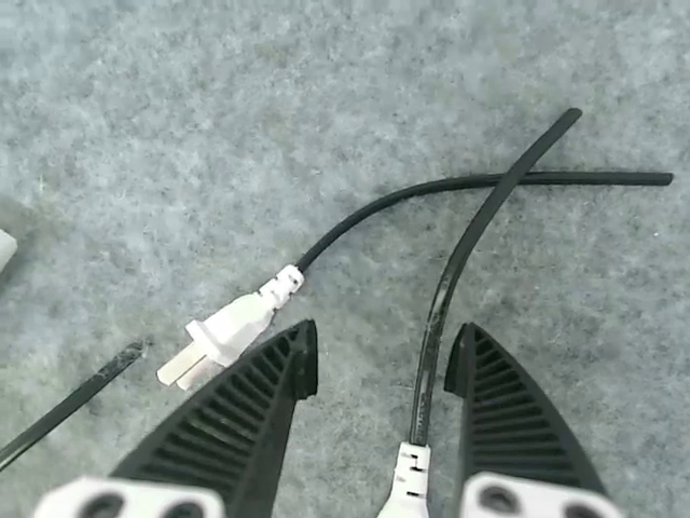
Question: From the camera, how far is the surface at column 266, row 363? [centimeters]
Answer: It's 10.8 centimeters away.

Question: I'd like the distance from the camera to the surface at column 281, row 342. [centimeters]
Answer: Looks like 11.6 centimeters.

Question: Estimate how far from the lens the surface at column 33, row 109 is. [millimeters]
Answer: Looks like 188 millimeters.

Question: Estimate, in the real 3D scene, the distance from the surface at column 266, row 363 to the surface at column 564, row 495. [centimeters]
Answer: Approximately 6.2 centimeters.

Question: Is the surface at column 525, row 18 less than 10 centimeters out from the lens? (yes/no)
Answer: no

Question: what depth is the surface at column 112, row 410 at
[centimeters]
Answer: I'd estimate 17.1 centimeters.

